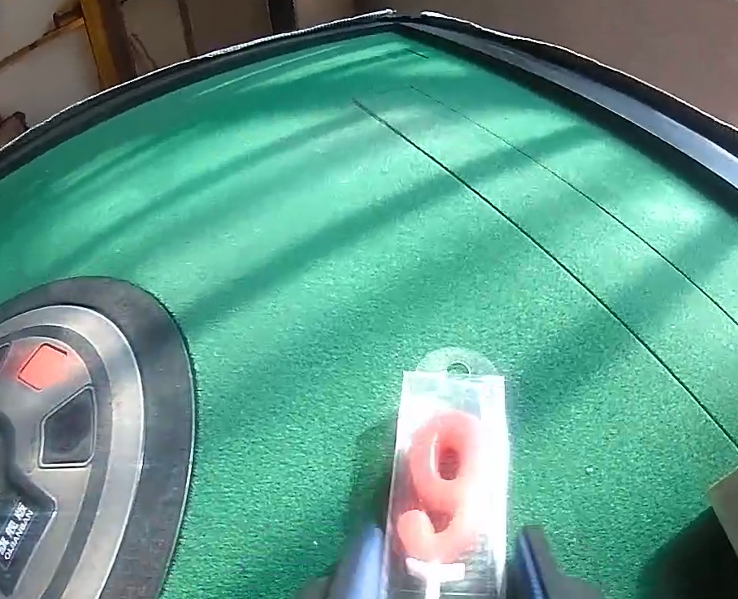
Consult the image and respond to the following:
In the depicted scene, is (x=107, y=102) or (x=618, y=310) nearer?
(x=618, y=310)

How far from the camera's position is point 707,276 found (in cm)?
18.3

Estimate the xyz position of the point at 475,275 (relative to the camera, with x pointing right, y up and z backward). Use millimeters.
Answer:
(41, 10, -193)

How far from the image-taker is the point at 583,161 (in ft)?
0.847

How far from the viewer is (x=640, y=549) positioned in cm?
10.7

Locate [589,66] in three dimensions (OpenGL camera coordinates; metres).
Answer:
(0.169, 0.203, -0.354)

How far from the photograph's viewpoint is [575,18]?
997mm

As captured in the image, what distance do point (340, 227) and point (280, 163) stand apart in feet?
0.276

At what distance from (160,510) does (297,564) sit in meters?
0.049

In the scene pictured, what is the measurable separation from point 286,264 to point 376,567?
0.140 metres

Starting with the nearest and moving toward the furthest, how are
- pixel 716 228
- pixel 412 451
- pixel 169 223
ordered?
pixel 412 451 < pixel 716 228 < pixel 169 223

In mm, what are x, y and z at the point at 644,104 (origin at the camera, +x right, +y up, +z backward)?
(193, 157, -313)

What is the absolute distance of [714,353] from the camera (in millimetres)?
152

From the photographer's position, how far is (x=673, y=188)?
0.236m

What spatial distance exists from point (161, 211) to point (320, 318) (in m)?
0.143

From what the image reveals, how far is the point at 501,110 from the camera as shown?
317 millimetres

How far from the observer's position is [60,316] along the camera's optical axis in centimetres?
21.2

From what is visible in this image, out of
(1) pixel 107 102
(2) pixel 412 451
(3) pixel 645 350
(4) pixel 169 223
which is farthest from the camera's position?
(1) pixel 107 102

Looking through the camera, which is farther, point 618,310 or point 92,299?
point 92,299

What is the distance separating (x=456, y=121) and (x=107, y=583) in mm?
301

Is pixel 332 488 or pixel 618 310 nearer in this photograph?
pixel 332 488

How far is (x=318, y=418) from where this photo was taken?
0.501 ft

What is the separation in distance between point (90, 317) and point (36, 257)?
0.106 m
